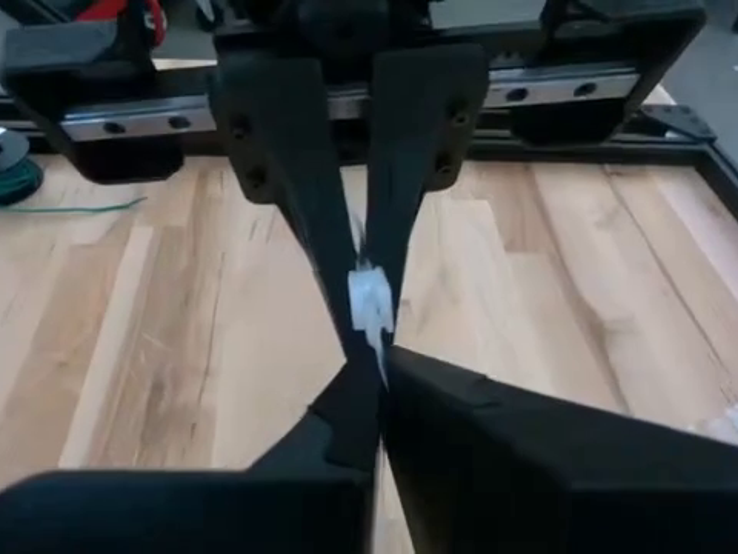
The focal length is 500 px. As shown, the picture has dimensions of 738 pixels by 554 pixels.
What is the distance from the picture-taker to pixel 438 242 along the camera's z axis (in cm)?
42.2

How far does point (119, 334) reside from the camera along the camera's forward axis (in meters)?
0.332

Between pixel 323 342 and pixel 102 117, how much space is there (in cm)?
22.8

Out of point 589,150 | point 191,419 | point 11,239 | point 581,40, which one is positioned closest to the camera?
point 581,40

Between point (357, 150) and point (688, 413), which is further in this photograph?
point (688, 413)

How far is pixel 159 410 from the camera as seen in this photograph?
30.0 centimetres

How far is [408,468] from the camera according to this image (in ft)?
0.274

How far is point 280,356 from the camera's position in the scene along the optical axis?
0.335m

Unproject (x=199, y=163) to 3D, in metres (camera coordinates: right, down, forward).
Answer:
(-0.160, -0.106, 0.459)

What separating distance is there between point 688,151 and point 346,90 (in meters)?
0.500

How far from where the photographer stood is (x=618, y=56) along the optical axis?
0.499 feet

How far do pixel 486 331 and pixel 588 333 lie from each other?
0.248ft

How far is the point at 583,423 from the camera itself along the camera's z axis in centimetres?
5.9

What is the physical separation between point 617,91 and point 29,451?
337mm

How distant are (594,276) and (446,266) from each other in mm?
119

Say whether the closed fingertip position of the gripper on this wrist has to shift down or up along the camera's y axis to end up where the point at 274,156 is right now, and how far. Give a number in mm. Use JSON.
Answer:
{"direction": "up", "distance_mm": 50}

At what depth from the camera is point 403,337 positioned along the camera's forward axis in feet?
1.168

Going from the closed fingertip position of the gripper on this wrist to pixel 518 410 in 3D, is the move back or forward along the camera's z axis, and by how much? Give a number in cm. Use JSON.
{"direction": "back", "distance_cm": 4.3}

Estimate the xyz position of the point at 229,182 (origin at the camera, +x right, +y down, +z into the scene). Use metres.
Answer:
(-0.127, -0.086, 0.445)

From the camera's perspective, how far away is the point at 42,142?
1.440 ft

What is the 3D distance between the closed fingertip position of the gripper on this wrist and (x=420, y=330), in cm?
25.6

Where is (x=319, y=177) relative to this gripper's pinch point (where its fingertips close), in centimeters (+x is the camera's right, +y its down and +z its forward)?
(-1.5, -4.4, 1.7)

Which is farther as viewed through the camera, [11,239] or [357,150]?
[11,239]

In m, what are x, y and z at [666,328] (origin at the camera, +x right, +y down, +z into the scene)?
(0.220, 0.038, 0.387)

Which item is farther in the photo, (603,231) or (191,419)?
(603,231)

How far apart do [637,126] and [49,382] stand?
584 millimetres

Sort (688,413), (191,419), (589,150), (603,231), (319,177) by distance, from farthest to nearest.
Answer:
(589,150) → (603,231) → (688,413) → (191,419) → (319,177)
